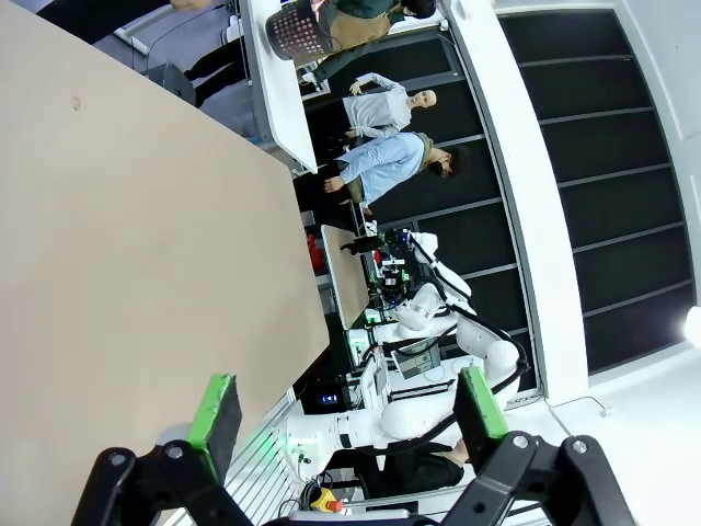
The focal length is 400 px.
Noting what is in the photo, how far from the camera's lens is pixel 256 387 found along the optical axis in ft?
2.275

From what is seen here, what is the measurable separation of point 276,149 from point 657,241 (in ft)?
16.952

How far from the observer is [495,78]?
4.420m

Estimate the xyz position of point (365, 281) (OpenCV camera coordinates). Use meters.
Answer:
(0.128, 0.089, 3.108)

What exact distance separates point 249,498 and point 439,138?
492.6 cm

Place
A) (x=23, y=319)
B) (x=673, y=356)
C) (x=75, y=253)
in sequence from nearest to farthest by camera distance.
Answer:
(x=23, y=319) < (x=75, y=253) < (x=673, y=356)

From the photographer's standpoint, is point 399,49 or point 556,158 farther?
point 399,49

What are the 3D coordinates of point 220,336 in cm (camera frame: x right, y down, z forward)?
(-20.7, 10.8, 61.3)

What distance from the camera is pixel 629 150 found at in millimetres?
4152

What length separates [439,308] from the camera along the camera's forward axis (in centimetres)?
132.9

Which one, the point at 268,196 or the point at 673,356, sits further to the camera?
the point at 673,356

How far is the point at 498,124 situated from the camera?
14.626 ft

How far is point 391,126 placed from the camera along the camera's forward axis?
3.210 metres

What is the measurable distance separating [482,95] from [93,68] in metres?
5.054

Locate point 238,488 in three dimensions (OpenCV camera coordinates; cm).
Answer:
(-24.1, 47.7, 75.6)

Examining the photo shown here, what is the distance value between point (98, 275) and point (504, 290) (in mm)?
5045

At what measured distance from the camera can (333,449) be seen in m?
1.073

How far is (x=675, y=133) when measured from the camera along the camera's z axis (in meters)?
3.765

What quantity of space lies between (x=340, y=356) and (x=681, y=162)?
16.784 ft

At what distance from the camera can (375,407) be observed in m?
2.334

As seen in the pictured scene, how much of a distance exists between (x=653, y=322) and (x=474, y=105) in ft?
12.555

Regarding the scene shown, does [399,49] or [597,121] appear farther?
[399,49]

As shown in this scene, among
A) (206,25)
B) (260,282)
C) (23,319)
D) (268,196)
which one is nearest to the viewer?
(23,319)
